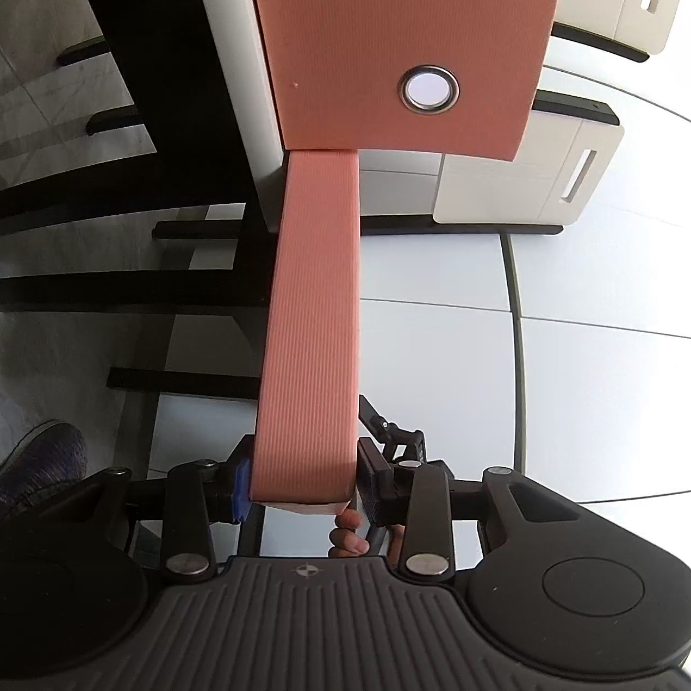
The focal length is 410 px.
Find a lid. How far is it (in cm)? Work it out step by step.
Pixel: (310, 332)
Edges: (268, 326), (358, 334)
Size in the image = sqrt((358 - 268)^2 + (334 - 326)^2) = 90 px
True size: about 3.3 cm
Depth = focal length * true size / size in the image = 410 * 3.3 / 90 = 15.0 cm
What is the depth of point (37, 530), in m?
0.061
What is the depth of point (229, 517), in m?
0.099
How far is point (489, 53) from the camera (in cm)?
11.7
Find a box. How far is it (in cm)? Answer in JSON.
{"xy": [397, 60], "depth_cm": 12.9}
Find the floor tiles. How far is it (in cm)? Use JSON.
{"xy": [609, 322], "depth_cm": 67.4}
